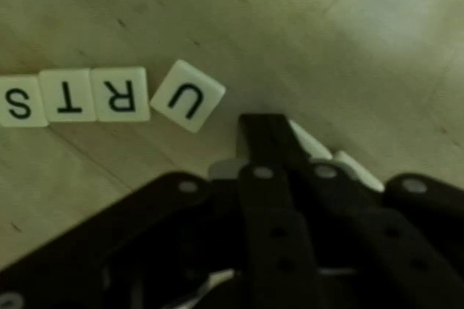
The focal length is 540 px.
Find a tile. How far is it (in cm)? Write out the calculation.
Pixel: (189, 94)
Endpoints: (163, 81), (212, 111)
Size in pixels = √((212 - 163)² + (111 - 81)²) = 57 px
True size ≈ 1.8 cm
Depth = focal length · true size / size in pixels = 540 · 1.8 / 57 = 17.1 cm
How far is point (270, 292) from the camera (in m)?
0.08
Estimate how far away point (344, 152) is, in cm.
17.2
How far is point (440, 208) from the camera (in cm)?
11.2
